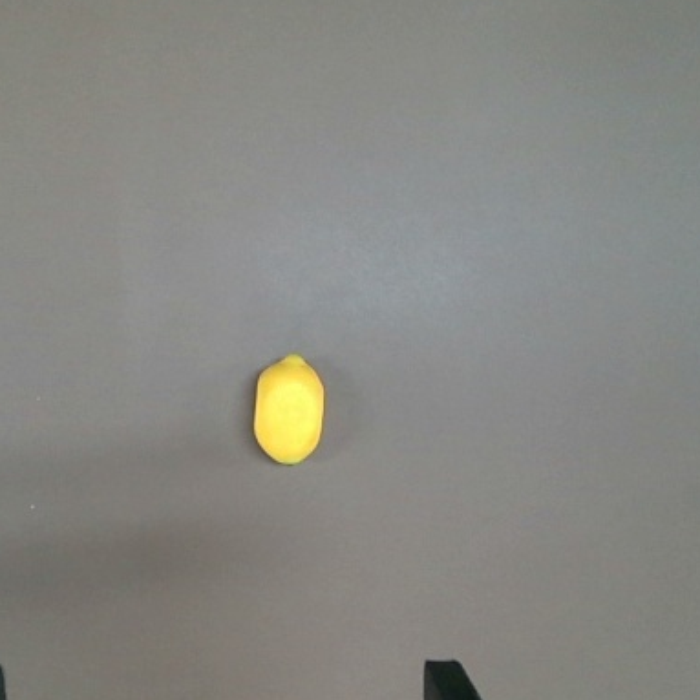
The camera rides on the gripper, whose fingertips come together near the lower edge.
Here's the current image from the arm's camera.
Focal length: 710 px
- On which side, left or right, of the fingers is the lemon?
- right
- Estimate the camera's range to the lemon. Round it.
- around 57 cm
